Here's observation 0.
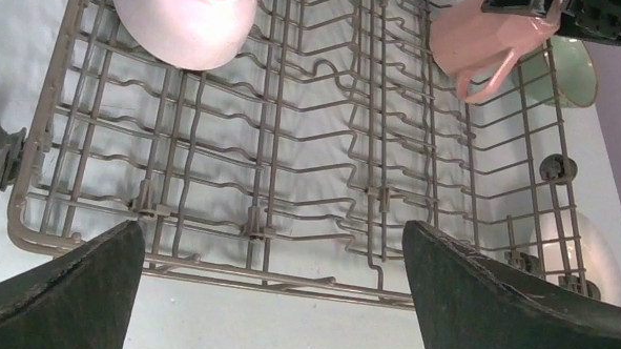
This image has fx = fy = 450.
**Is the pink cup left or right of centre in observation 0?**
right

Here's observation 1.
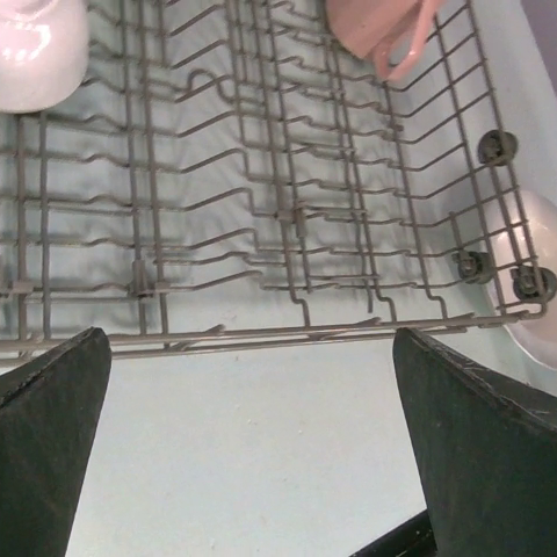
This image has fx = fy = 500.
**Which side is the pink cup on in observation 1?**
right

